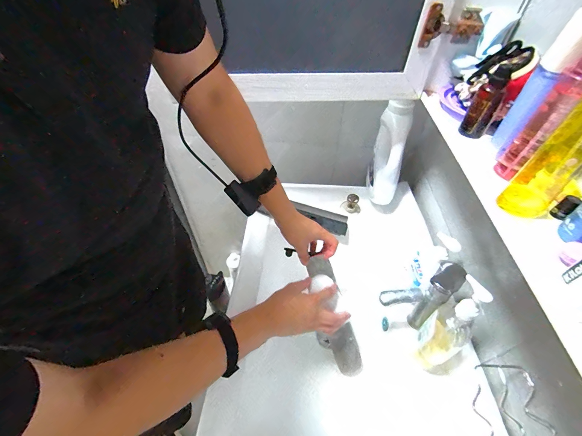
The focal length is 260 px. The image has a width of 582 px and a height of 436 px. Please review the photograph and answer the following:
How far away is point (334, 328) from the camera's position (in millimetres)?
512

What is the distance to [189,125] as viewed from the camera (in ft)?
2.881

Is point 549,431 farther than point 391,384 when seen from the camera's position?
No

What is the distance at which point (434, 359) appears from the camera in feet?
1.536

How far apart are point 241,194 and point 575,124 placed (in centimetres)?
43.5

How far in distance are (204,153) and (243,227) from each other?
0.319 m

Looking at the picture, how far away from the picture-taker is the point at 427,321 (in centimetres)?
47.6

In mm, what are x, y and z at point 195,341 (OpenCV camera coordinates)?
(-134, 173, 372)

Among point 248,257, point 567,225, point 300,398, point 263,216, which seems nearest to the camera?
point 567,225

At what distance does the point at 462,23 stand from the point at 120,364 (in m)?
0.688

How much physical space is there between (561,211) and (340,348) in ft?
1.488

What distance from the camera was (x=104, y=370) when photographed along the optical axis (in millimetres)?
292

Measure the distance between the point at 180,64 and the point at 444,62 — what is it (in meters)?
0.448

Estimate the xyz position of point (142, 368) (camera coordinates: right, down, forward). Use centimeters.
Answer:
(-17.9, 18.1, 31.8)

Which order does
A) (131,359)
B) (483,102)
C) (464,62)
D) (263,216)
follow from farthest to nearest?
(263,216) > (464,62) > (483,102) > (131,359)

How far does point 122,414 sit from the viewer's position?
27.4 centimetres

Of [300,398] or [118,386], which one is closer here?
[118,386]

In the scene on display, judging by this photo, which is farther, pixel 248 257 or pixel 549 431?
pixel 248 257

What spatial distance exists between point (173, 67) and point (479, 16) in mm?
480

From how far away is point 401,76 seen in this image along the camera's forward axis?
490mm

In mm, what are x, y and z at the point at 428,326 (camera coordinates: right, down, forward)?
(247, 194, 475)

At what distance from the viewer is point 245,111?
1.479 feet

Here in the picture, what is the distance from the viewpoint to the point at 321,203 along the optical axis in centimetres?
81.4
